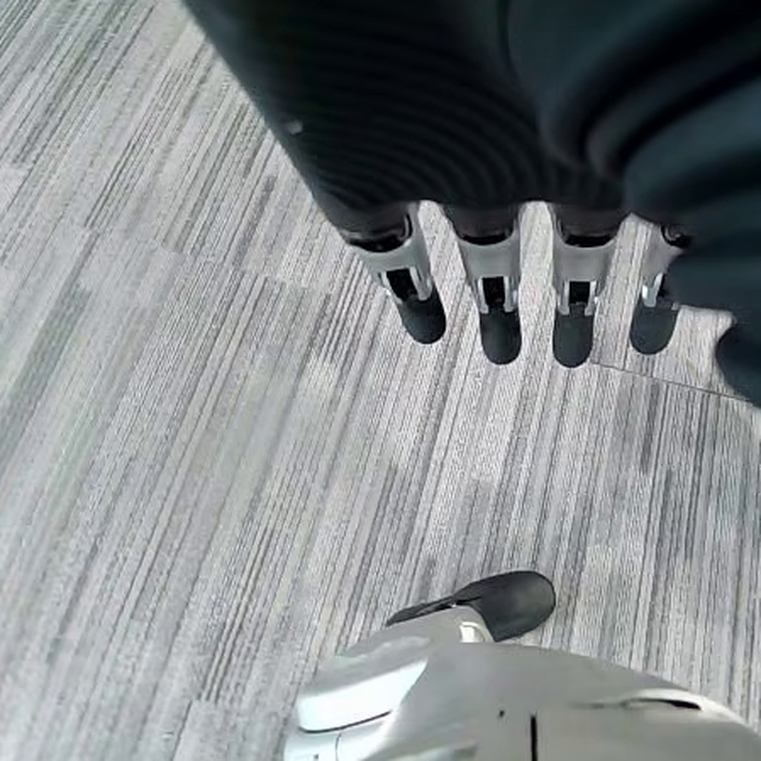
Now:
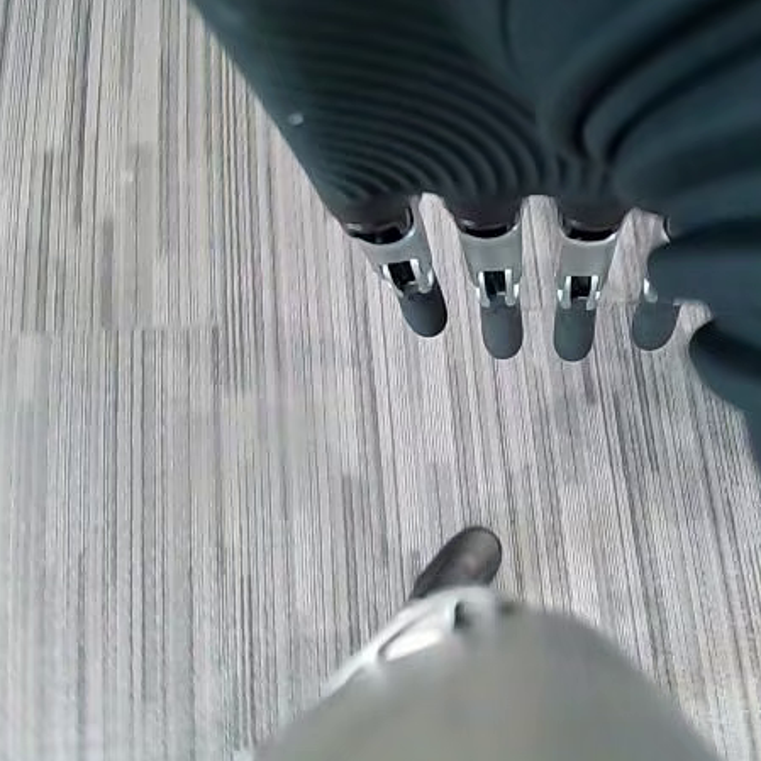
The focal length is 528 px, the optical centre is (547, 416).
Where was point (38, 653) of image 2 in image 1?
[55, 537]
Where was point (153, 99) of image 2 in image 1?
hidden
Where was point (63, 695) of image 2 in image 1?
[60, 586]
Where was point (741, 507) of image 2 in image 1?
out of view
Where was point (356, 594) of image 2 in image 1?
[364, 582]
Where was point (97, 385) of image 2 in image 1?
[207, 313]
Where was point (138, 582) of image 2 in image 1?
[172, 501]
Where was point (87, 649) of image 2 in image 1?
[100, 549]
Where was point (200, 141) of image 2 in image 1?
hidden
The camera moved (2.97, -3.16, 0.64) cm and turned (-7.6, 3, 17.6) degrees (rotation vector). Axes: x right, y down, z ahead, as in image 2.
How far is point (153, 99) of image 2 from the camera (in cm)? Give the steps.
Same point in image 1: hidden, so can't triangulate
Depth by eye ≈ 58.9 cm
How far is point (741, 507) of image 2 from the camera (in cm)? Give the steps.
Same point in image 1: out of view, so can't triangulate
Depth by eye ≈ 62.6 cm
